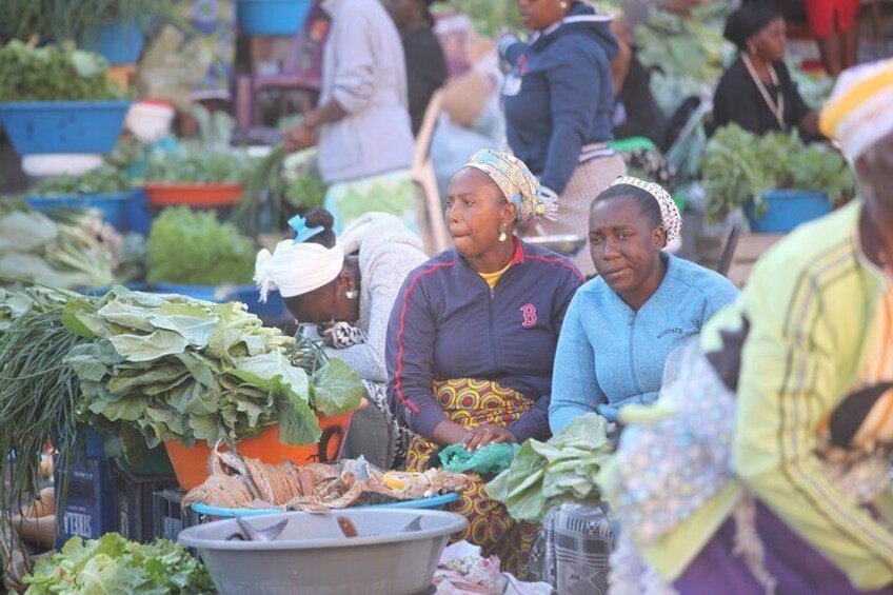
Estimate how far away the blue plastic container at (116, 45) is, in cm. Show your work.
Opposite edges: (82, 42), (143, 42)
Actual size ≈ 34.2 cm
Apparent size = 143 − 82 = 61 px
Focal length ≈ 2760 px
Depth = focal length × actual size / apparent size = 2760 × 34.2 / 61 = 1547.4 cm
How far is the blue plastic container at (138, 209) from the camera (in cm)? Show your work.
Opposite edges: (140, 188), (138, 233)
Actual size ≈ 25.6 cm
Apparent size = √((140 − 138)² + (233 − 188)²) = 45 px
Depth = focal length × actual size / apparent size = 2760 × 25.6 / 45 = 1570.1 cm
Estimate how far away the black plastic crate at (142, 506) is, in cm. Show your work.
Opposite edges: (147, 475), (147, 542)
Actual size ≈ 19.7 cm
Apparent size = 542 − 475 = 67 px
Depth = focal length × actual size / apparent size = 2760 × 19.7 / 67 = 811.5 cm
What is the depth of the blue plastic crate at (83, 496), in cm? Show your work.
Opposite edges: (86, 457), (86, 539)
Actual size ≈ 24.6 cm
Apparent size = 539 − 457 = 82 px
Depth = focal length × actual size / apparent size = 2760 × 24.6 / 82 = 828.0 cm
